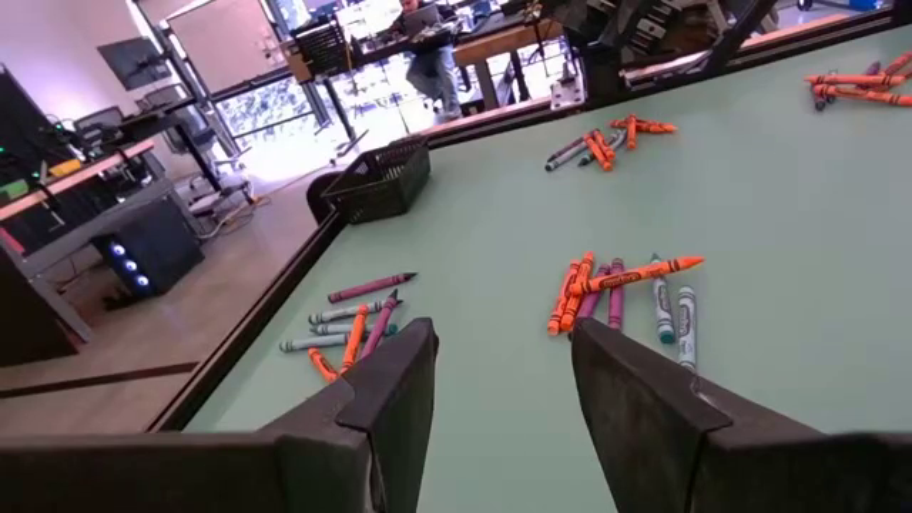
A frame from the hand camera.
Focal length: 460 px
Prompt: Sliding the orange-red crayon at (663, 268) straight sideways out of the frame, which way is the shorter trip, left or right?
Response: right

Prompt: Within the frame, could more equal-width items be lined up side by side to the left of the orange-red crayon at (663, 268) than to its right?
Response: yes

